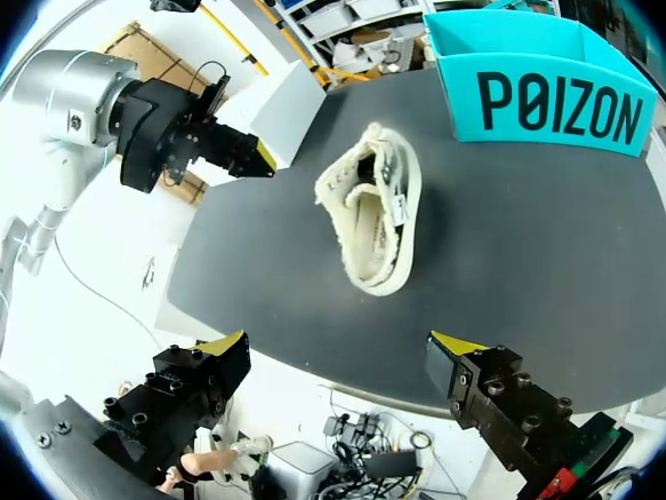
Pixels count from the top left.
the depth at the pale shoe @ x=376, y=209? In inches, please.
12.6 in.
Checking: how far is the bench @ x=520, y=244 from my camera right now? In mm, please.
227 mm.
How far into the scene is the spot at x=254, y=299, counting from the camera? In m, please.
0.409 m.
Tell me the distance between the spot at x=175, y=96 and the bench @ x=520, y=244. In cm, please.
39.8 cm.
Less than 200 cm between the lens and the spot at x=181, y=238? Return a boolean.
True
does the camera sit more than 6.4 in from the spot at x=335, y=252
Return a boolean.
True
